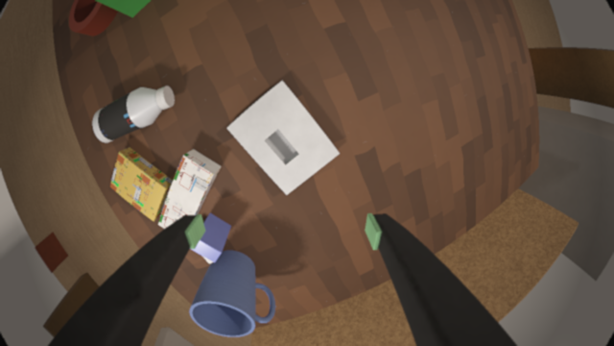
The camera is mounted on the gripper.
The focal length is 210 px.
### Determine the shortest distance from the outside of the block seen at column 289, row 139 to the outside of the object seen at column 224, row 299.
Around 6in.

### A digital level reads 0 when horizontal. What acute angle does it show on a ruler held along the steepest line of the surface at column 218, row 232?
Around 90 deg.

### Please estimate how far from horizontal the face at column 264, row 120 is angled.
Around 0 deg.

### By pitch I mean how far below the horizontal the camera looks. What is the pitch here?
Around 71 deg.

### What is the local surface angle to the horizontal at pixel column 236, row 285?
Around 87 deg.

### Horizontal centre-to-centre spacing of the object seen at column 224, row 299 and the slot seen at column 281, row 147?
Around 10in.

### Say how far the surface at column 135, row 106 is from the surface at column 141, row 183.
Around 5in.

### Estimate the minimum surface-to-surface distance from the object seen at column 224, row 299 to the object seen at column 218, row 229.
Around 1in.

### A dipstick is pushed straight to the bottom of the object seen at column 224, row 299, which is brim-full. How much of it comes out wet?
Around 5in.

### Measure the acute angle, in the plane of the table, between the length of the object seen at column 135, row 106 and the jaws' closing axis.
Around 10 deg.

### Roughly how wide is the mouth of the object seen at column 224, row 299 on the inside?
Around 4in.

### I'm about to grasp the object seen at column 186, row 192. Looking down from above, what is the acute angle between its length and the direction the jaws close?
Around 55 deg.

